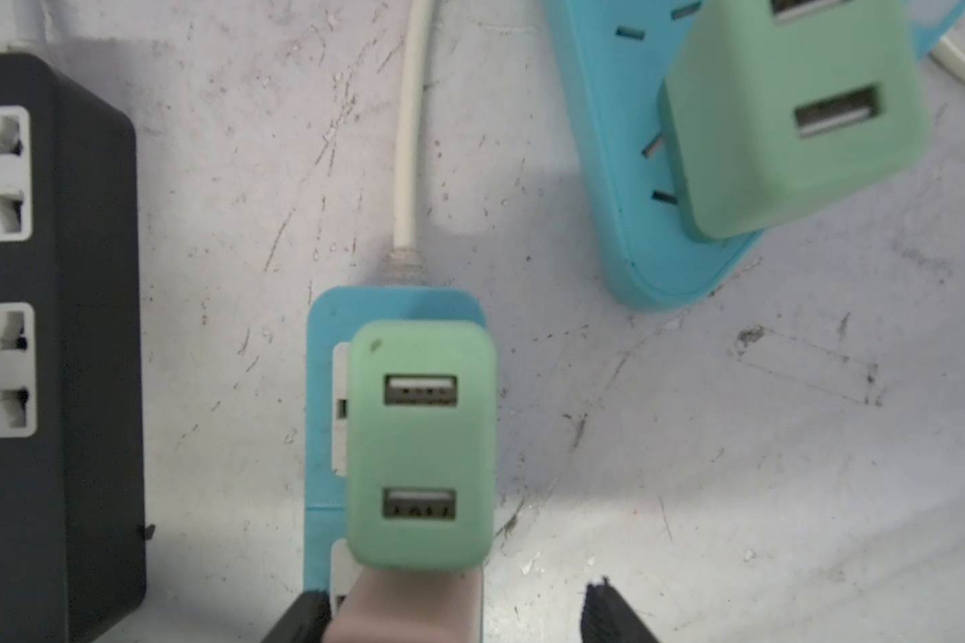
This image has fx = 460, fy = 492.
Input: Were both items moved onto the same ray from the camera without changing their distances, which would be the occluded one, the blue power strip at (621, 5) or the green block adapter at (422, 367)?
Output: The blue power strip
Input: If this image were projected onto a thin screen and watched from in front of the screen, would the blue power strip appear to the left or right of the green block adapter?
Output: Right
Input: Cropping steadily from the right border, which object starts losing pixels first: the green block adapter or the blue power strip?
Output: The blue power strip
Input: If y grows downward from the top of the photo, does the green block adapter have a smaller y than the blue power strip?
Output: No
